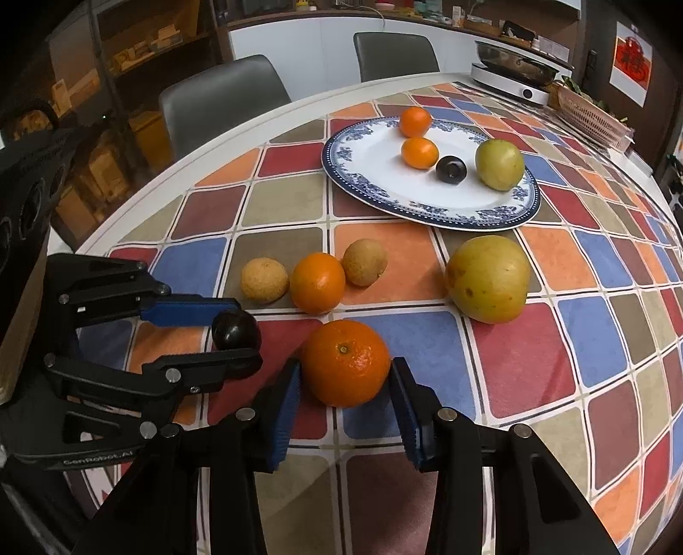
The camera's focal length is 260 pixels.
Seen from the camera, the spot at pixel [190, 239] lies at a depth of 196 millimetres.
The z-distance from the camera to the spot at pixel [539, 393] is 114 millimetres.
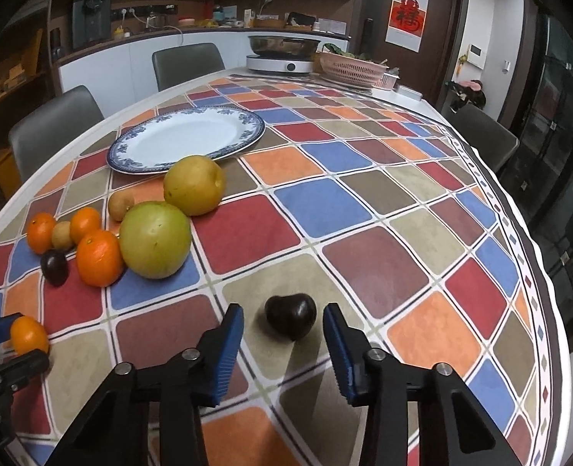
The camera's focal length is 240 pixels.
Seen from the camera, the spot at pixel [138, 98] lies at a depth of 886 millimetres.
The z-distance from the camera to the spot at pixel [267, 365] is 114 millimetres.
